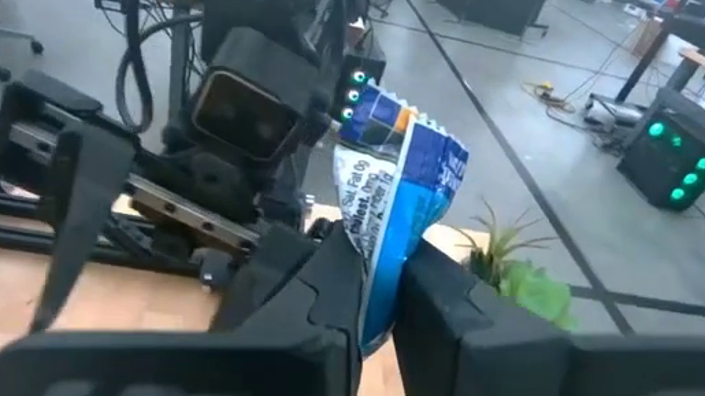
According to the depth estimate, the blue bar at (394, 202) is 90 millimetres from the camera.
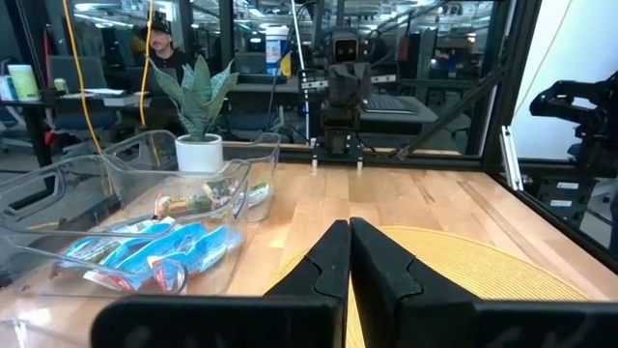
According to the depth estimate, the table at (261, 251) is 413 millimetres from the camera.
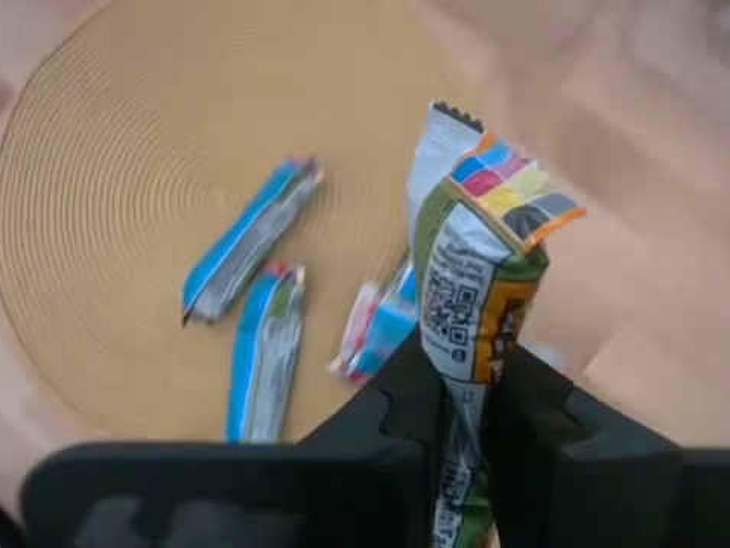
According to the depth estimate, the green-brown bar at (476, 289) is 74 millimetres from the camera.
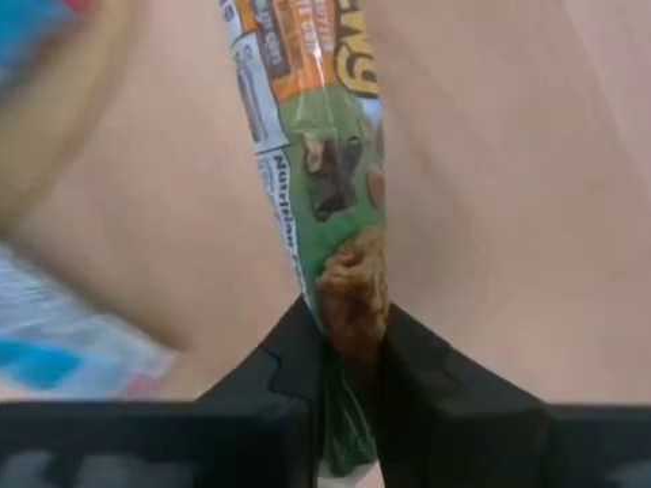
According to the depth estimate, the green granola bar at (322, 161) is 75 millimetres from the camera.
